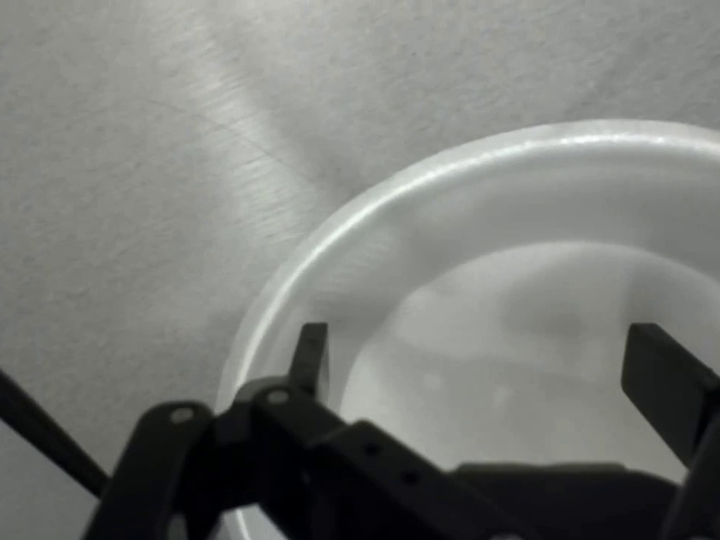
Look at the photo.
What's nearer the camera in this picture, point (160,91) or point (498,180)? Closer: point (498,180)
What's nearer the camera in this picture, point (697,109) or point (61,441)? Closer: point (697,109)
What's nearer the camera in this picture, point (126,466) or point (282,87)? Closer: point (126,466)
Using depth, how far is point (61,441) from point (161,285)? That's roughly 84 mm.
So how far away from us is point (161,285) in this picture? Maybe 196 mm.
